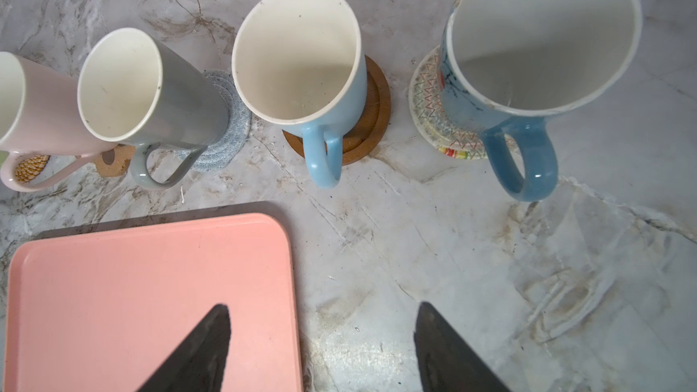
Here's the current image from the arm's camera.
> On which side, left or right, of the fingers is the cream woven coaster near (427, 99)?
a) left b) right
b
> In gripper-forward terms, how far away is the cream woven coaster from the tips?
a) 17.7 centimetres b) 8.4 centimetres c) 77.9 centimetres d) 37.1 centimetres
a
> In the gripper's own coordinates, how far up or down is the cream woven coaster from its approach axis?
a) 2.6 centimetres up b) 2.6 centimetres down
a
